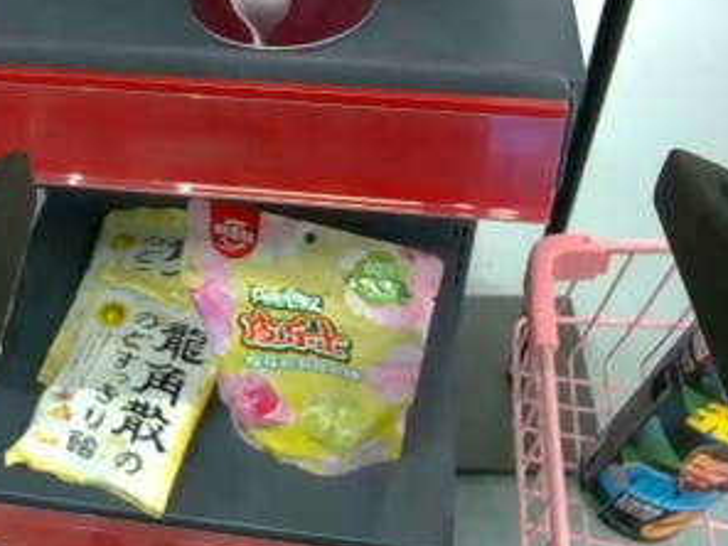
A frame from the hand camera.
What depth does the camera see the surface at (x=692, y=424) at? 16.4 inches.
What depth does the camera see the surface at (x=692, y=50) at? 74.5 inches.
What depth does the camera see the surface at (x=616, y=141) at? 67.8 inches.
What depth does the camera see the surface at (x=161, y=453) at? 23.8 inches.
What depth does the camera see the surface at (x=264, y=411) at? 23.0 inches.
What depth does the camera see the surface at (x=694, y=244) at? 4.7 inches.
